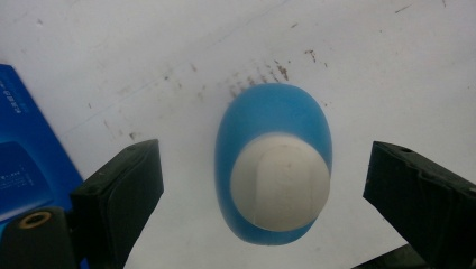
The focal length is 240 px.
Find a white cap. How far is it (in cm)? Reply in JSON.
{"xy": [280, 182], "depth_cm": 6.9}
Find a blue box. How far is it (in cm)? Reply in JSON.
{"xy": [40, 176], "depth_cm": 23.6}
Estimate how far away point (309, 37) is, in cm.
24.9
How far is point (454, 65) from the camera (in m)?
0.25
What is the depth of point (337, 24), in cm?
24.6
